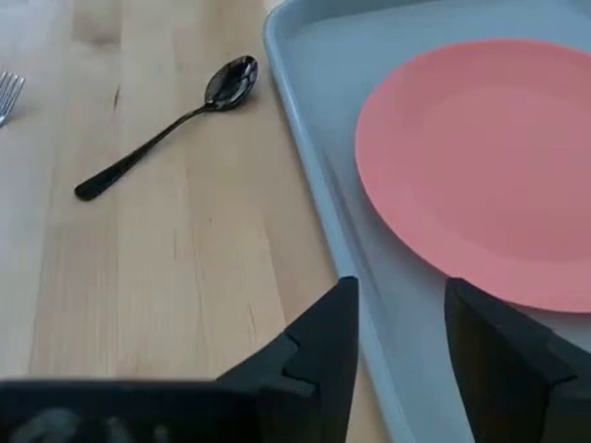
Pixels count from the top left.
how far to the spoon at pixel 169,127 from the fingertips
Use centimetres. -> 28.3 cm
